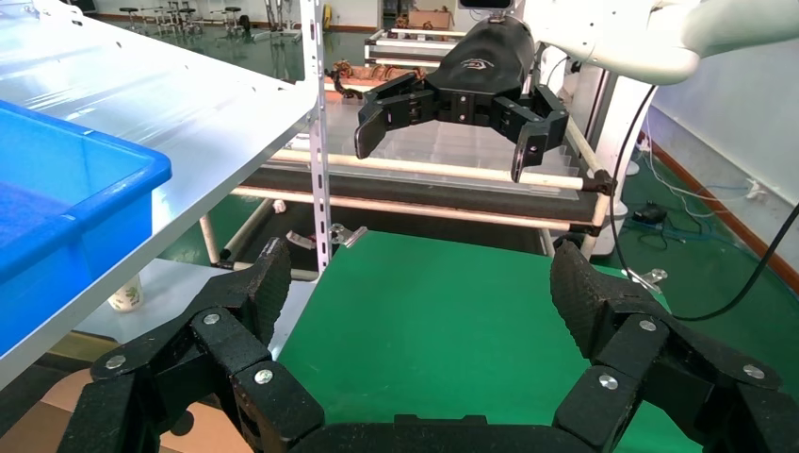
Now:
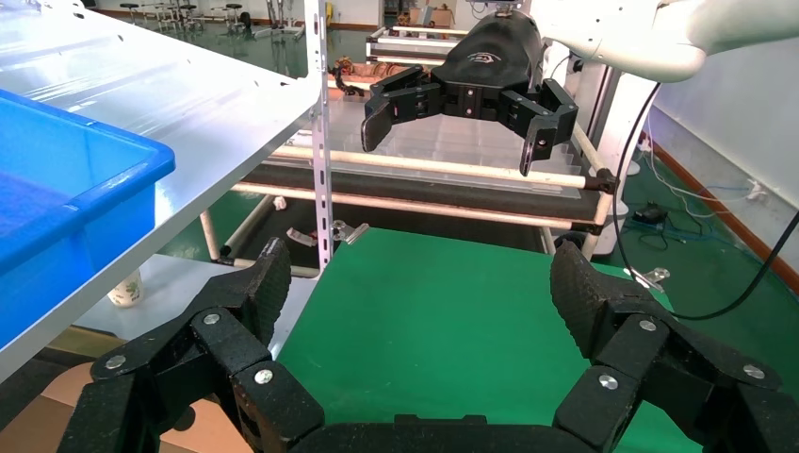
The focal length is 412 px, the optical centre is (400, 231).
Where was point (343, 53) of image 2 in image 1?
[342, 55]
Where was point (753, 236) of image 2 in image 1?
[752, 235]
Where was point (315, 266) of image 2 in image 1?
[314, 269]
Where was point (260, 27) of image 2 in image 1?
[259, 30]
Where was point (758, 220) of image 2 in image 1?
[757, 219]
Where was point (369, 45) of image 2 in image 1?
[368, 48]
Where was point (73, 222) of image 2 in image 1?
[70, 231]
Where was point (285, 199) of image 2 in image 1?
[284, 202]
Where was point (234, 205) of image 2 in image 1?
[233, 208]
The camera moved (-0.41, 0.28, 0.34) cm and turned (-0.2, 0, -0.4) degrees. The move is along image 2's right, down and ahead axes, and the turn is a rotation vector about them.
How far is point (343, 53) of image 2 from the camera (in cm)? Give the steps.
In image 1: (342, 55)
Lens distortion: small
With the camera's turn undone = (342, 55) rotated by (0.2, 0, 0.4) degrees = (343, 53)
Shift in x = 343 − 343 = 0 px, too small to triangulate
Estimated depth ≈ 495.5 cm
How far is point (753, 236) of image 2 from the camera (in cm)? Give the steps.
In image 1: (752, 235)
Lens distortion: small
With the camera's turn undone = (752, 235) rotated by (0.2, 0, 0.4) degrees = (752, 236)
Shift in x = 752 − 753 = -1 px, too small to triangulate
Estimated depth ≈ 240.7 cm
